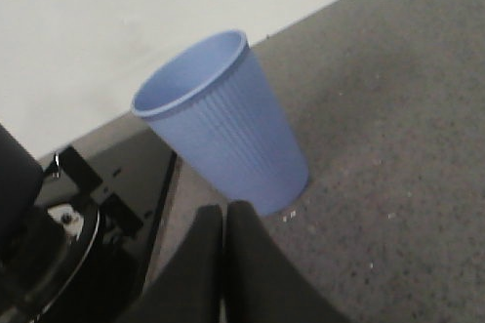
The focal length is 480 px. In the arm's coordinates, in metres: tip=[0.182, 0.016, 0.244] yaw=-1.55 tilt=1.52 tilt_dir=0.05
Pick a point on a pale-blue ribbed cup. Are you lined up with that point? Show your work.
Pale-blue ribbed cup: pixel (208, 101)
Spot straight below the gripper: below the image
Error right in the image ≈ -0.019 m
Error up in the image ≈ 0.140 m
Image right, in the arm's axes = (cos(yaw), sin(yaw)) = (cos(-1.55), sin(-1.55)) = (0.021, -1.000)
Image up, in the arm's axes = (-sin(yaw), cos(yaw)) = (1.000, 0.021)
Move = error right × image right + error up × image up = -0.019 × (0.021, -1.000) + 0.140 × (1.000, 0.021) = (0.140, 0.022) m
Goal = tip + move = (0.182, 0.016) + (0.140, 0.022) = (0.322, 0.038) m
Length of the move = √(0.140² + 0.022²) = 0.142 m
Lined up (within 0.02 m)? 0.142 ≥ 0.02, so no
